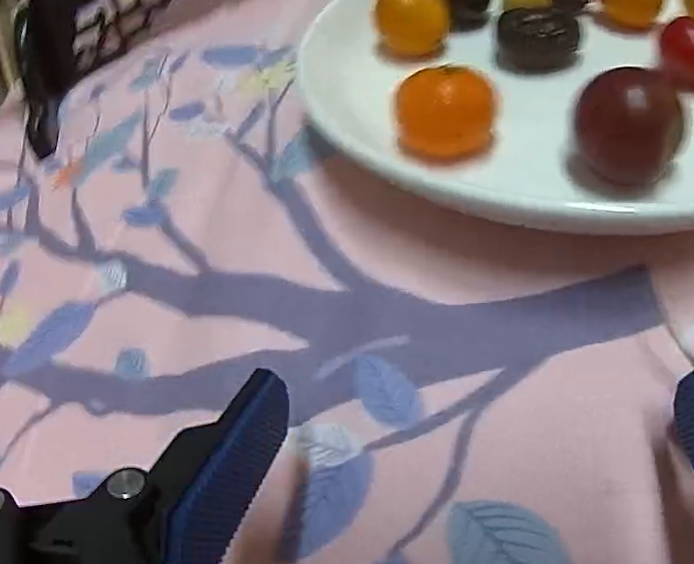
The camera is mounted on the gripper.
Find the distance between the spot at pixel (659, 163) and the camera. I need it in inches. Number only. 5.7
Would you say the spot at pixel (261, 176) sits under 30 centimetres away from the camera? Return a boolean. true
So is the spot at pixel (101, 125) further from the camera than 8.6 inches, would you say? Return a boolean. true
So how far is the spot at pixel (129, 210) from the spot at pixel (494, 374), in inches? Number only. 7.4
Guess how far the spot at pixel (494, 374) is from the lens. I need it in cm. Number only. 14.7
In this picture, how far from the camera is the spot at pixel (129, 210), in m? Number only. 0.248
